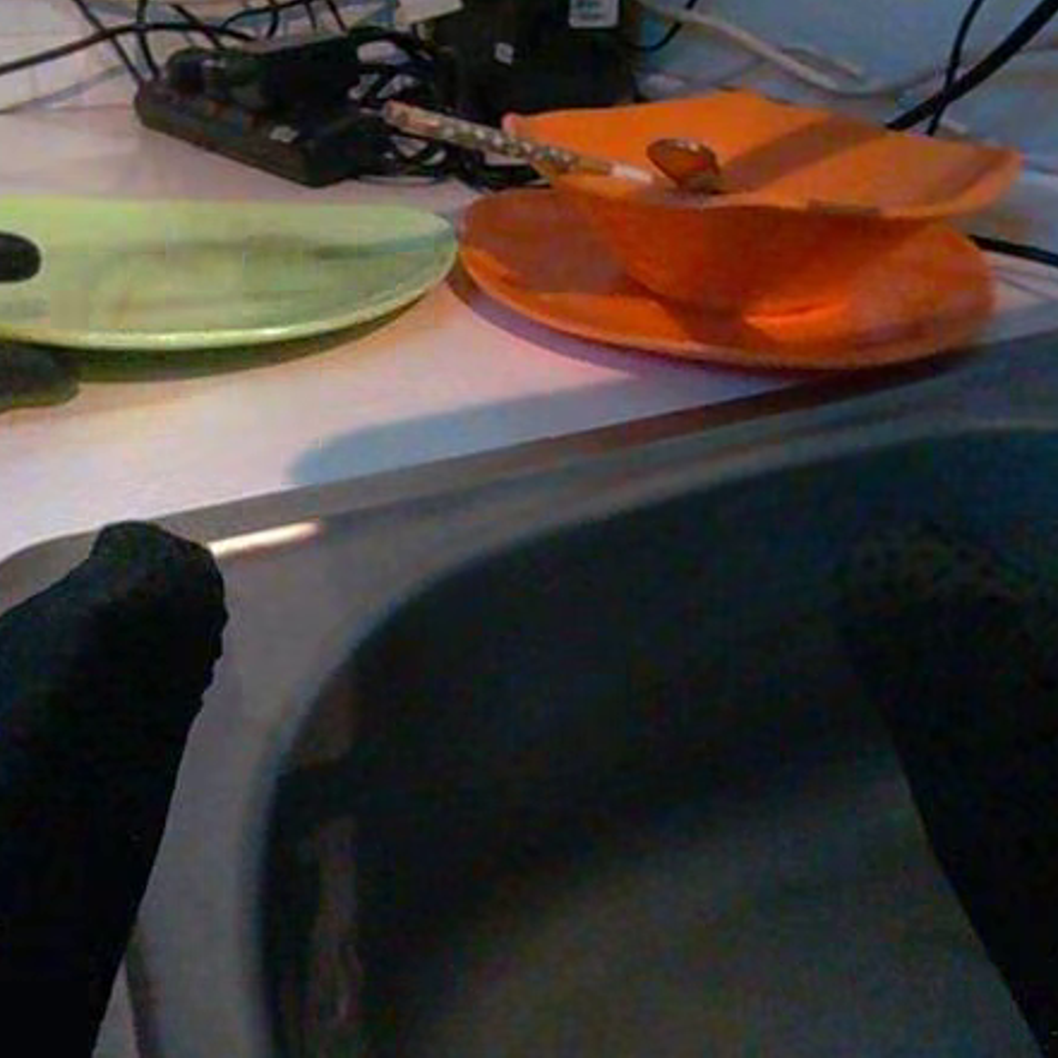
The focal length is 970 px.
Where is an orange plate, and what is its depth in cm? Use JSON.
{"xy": [917, 303], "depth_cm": 37.5}
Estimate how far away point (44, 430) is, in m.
0.300
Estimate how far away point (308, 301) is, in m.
0.382
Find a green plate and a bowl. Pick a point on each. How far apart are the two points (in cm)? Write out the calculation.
Green plate: at (140, 277), depth ≈ 41.0 cm
Bowl: at (764, 243), depth ≈ 33.2 cm
Offset across the image ≈ 24.2 cm
Depth offset = 41.0 - 33.2 = 7.8 cm
Straight-line distance = √(offset across the image² + depth offset²) = √(24.2² + 7.8²) = 25.4 cm
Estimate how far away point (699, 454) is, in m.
0.299
